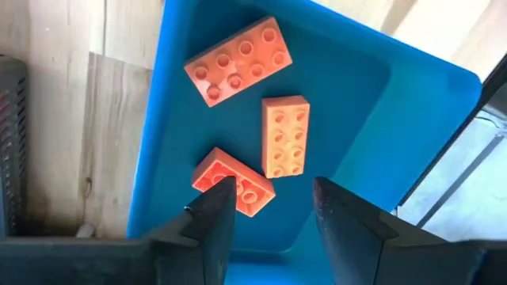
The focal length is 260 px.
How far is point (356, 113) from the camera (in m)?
0.225
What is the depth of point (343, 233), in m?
0.078
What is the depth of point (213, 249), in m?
0.067
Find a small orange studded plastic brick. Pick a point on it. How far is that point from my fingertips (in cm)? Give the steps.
Where the fingertips would meet: at (279, 189), depth: about 11.0 cm
Small orange studded plastic brick: at (250, 55), depth: about 16.0 cm
Ahead = object depth - fingertip depth = 16.0 - 11.0 = 5.0 cm
Right of the fingertips: about -1.3 cm
Down from the fingertips: about -7.5 cm
Straight-line distance = sqrt(ahead^2 + right^2 + down^2) = sqrt(5.0^2 + (-1.3)^2 + (-7.5)^2) = 9.1 cm
